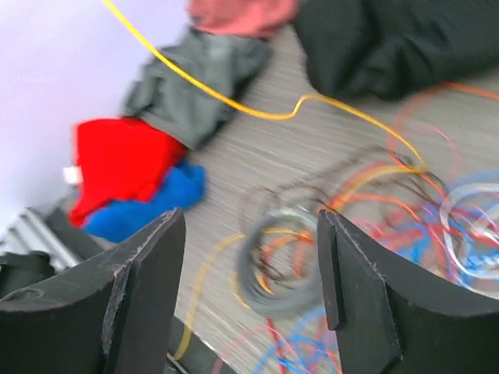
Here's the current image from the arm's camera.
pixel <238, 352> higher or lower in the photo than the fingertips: Lower.
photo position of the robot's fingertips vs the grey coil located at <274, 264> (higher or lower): Higher.
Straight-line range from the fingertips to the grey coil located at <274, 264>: 0.330 metres.
